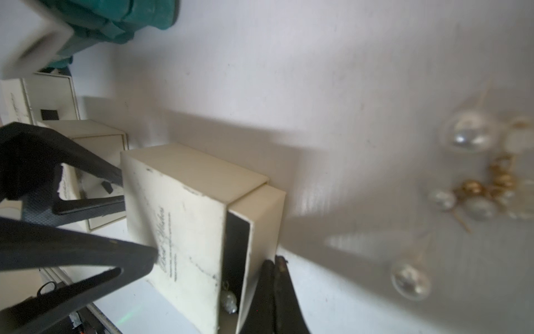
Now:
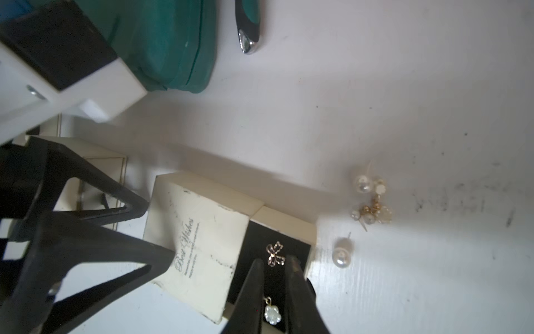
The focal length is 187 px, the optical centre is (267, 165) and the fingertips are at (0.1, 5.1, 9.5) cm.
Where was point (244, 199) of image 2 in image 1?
[233, 177]
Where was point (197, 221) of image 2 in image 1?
[167, 210]
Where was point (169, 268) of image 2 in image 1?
[154, 266]
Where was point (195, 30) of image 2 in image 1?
out of view
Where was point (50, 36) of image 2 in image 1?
out of view
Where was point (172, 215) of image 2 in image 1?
[143, 201]
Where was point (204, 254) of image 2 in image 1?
[182, 254]
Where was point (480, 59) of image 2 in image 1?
out of view
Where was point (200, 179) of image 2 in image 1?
[183, 152]
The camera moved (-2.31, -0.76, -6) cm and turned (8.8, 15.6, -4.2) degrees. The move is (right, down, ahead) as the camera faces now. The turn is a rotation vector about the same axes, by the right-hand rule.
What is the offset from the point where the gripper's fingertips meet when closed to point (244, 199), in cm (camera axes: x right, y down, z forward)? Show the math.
Match in image 1: (233, 177)
Lens distortion: small
Without the rotation = (233, 177) rotated by (-8.8, -15.6, 4.2) degrees = (173, 204)
Shift in x = 173 - 244 = -71 px
Pixels from centre = 173 - 267 = -94 px
Depth = (focal length * move right - pixels from centre * move ahead) / shift = (187 * (-2.31) - (-94) * (-6)) / (-71) = (-431.97 - 564) / (-71) = -995.97 / (-71) = 14.0 cm
Right of the camera = (x - centre x) * depth / focal length = (244 - 267) * 14.0 / 187 = -1.7 cm
Down from the camera = (y - centre y) * depth / focal length = (199 - 165) * 14.0 / 187 = 2.5 cm
From the fingertips = (right, down, depth) - fingertips = (-1.7, 2.5, 14.0) - (0.1, 5.1, 9.5) = (-1.8, -2.6, 4.5) cm
Between the fingers? no
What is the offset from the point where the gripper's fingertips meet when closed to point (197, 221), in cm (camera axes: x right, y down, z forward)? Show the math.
Match in image 1: (167, 210)
Lens distortion: small
Without the rotation = (167, 210) rotated by (-8.8, -15.6, 4.2) degrees = (74, 245)
Shift in x = 74 - 197 = -123 px
Pixels from centre = 74 - 267 = -193 px
Depth = (focal length * move right - pixels from centre * move ahead) / shift = (187 * (-2.31) - (-193) * (-6)) / (-123) = (-431.97 - 1158) / (-123) = -1589.97 / (-123) = 12.9 cm
Right of the camera ~ -4.9 cm
Down from the camera ~ 3.6 cm
From the fingertips = (right, down, depth) - fingertips = (-4.9, 3.6, 12.9) - (0.1, 5.1, 9.5) = (-5.0, -1.5, 3.4) cm
Between the fingers? no
